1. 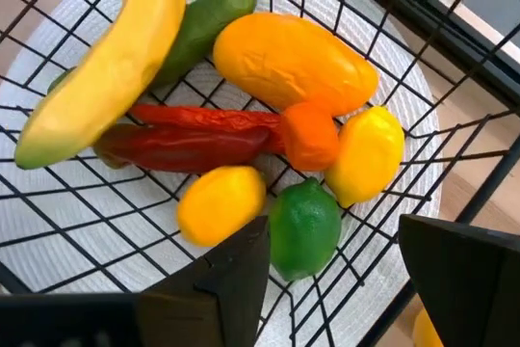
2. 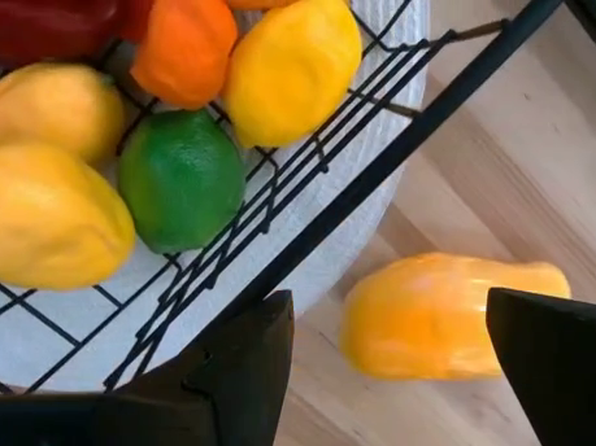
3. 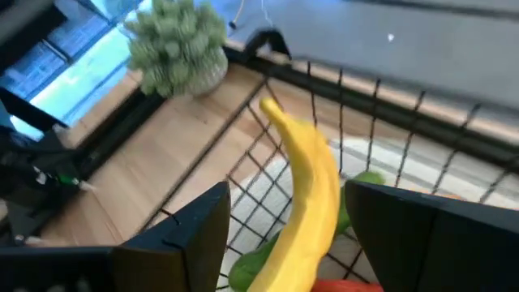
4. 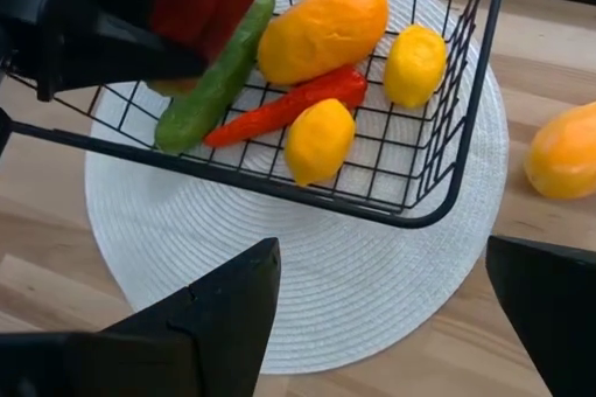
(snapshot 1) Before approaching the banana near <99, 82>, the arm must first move 0.130 m to the left and 0.043 m up.
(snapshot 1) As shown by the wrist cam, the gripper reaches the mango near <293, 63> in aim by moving up.
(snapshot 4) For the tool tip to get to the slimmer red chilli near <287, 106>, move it 0.063 m to the left, 0.009 m up and 0.225 m forward.
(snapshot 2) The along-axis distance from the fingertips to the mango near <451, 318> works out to 0.065 m.
